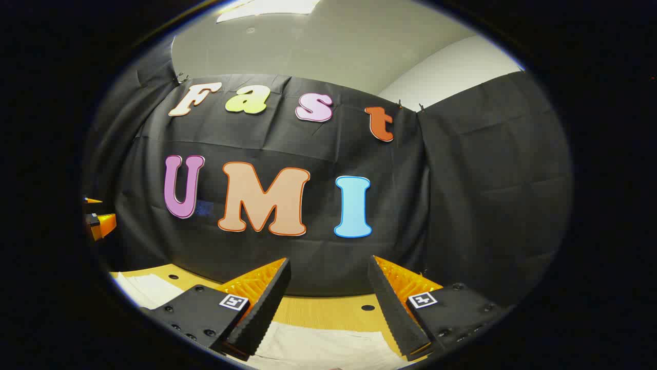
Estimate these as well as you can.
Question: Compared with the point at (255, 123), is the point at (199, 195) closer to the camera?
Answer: Yes

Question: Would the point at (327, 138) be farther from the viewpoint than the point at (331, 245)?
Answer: Yes

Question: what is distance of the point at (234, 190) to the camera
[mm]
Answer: Around 611 millimetres

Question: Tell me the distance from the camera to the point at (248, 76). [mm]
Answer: Around 673 millimetres

